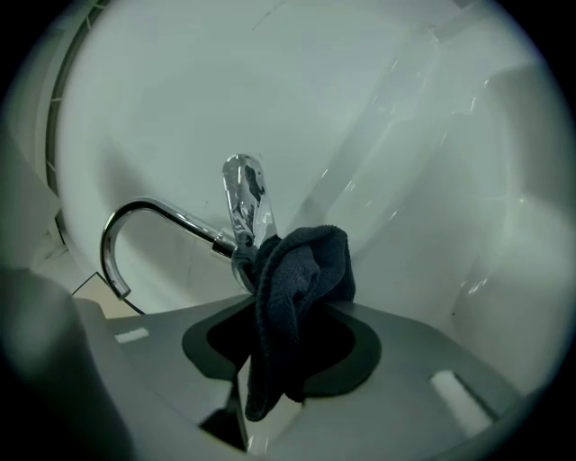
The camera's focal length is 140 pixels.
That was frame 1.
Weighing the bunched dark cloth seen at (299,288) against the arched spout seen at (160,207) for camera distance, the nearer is the bunched dark cloth.
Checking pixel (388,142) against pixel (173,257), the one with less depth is pixel (388,142).
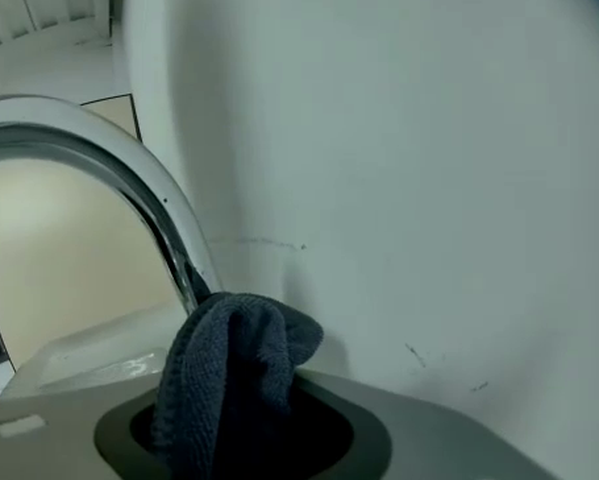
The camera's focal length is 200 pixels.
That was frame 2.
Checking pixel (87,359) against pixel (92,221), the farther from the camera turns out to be pixel (92,221).
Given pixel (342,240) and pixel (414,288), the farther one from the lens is pixel (342,240).
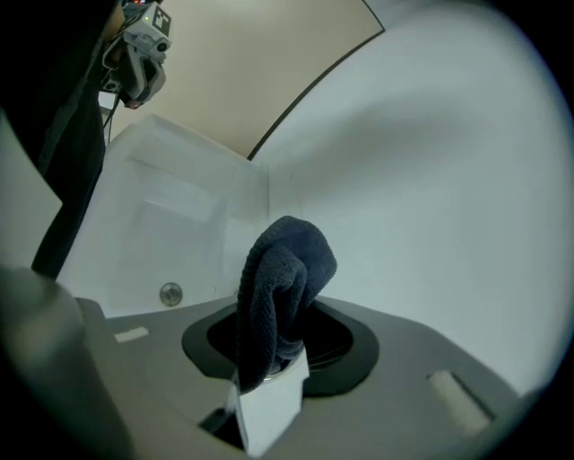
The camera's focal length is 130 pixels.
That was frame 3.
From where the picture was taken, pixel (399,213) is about 173mm away.
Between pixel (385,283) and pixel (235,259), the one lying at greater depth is pixel (235,259).
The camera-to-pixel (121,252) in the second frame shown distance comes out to 634mm.
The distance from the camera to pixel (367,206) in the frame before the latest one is 88mm.
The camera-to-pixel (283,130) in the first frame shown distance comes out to 155mm.
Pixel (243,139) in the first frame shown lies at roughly 161mm from the camera.
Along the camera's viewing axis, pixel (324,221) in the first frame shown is 180mm out.
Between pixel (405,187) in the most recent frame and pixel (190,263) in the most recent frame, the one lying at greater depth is pixel (190,263) in the most recent frame.
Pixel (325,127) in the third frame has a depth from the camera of 358mm.
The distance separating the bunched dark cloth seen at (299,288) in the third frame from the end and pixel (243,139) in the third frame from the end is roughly 189mm.
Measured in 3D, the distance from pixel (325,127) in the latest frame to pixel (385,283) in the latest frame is 439mm.
